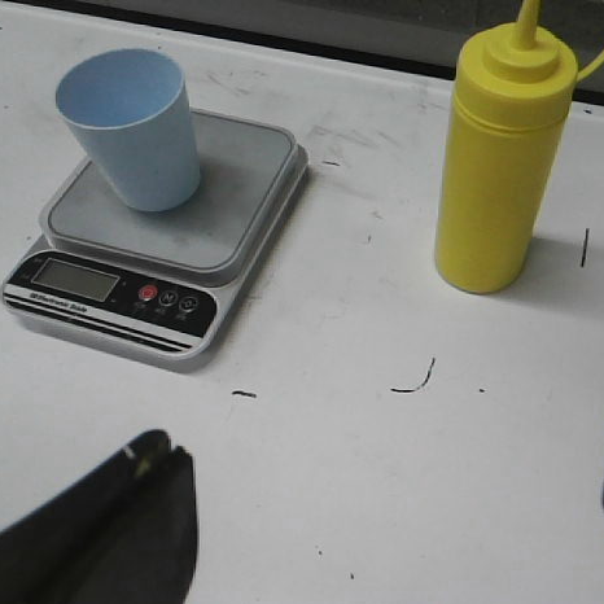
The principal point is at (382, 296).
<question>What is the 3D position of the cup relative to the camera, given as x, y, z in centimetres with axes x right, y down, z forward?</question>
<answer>(-16.7, -12.6, 41.3)</answer>
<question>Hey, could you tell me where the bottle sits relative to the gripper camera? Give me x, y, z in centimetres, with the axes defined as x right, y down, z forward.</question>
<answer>(6.5, -10.4, 31.5)</answer>
